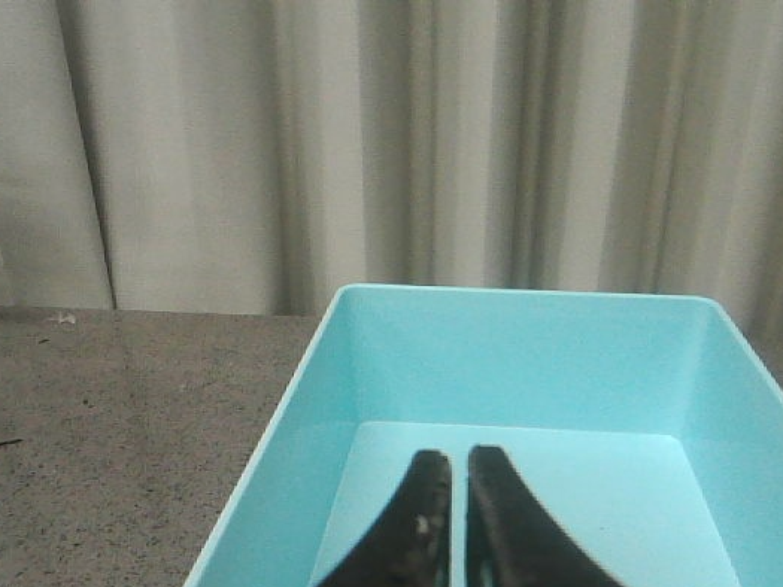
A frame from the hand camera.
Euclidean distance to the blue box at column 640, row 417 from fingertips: 39.7 centimeters
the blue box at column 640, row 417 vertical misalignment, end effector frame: 15.7 centimeters down
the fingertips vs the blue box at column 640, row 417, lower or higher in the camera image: lower
